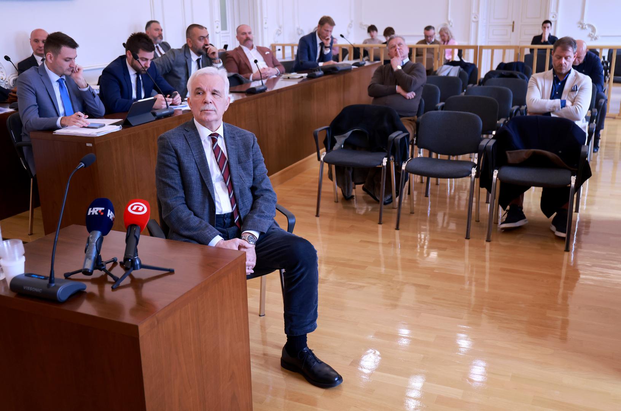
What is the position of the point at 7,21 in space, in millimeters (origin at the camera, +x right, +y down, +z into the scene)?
(-3104, -1882, 5930)

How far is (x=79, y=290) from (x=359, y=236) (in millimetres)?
2696

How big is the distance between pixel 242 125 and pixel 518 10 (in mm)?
9142

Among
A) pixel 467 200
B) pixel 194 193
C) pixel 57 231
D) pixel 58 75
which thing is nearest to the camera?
pixel 57 231

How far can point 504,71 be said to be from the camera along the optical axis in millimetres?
6305

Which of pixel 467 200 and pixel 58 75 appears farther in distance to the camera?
pixel 467 200

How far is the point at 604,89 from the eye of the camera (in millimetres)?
7551

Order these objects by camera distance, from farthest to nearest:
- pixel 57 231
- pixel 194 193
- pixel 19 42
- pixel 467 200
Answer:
pixel 19 42 → pixel 467 200 → pixel 194 193 → pixel 57 231

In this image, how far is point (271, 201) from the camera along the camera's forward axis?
2.59 metres

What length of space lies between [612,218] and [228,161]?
10.6ft

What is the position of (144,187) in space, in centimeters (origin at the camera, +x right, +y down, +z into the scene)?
(-104, -11, 364)

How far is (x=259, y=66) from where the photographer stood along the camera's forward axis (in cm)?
641

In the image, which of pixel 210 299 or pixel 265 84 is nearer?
pixel 210 299

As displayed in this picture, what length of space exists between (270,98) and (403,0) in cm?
872

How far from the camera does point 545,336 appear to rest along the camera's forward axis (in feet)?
9.18

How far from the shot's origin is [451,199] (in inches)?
196

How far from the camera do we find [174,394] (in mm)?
1669

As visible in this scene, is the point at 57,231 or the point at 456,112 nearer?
the point at 57,231

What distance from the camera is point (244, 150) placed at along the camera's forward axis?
255 centimetres

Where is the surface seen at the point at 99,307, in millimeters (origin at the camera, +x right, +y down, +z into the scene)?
(-580, 281, 1593)

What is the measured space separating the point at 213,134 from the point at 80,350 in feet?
3.75

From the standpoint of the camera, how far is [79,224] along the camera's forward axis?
338 centimetres

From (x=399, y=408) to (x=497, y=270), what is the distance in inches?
61.1
